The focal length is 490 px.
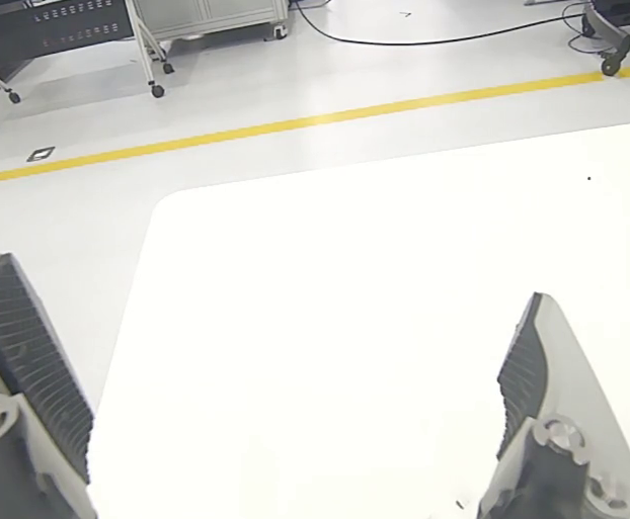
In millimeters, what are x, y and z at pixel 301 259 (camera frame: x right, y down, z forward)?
(-12, 0, 418)

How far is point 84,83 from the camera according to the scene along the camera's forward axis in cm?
297.7

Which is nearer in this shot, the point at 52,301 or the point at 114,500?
the point at 114,500

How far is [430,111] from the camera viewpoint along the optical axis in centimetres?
208.6

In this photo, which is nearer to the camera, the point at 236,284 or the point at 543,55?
the point at 236,284

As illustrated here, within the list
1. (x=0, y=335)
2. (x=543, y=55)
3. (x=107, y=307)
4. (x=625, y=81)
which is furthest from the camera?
(x=543, y=55)

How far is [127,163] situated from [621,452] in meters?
2.231

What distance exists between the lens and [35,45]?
2.761 m

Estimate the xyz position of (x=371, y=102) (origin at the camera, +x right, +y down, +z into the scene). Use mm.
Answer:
(257, -719, 2250)

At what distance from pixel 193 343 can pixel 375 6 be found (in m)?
3.450

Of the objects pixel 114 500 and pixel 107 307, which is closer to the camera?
pixel 114 500

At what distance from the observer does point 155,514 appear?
27.8 cm

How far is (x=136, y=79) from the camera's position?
9.406ft

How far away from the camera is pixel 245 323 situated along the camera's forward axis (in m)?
0.375

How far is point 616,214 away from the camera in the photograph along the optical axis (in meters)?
0.404

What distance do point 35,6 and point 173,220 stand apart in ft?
9.571

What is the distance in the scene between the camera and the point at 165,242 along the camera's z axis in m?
0.461

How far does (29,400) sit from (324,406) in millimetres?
249

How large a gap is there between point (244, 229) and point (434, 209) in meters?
0.174

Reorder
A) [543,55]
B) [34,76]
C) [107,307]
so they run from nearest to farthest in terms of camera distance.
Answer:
[107,307], [543,55], [34,76]

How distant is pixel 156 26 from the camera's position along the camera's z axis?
3.028 meters

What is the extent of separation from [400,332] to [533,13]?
10.062 feet

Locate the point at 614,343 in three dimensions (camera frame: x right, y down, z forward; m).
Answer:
(0.195, 0.055, 0.317)
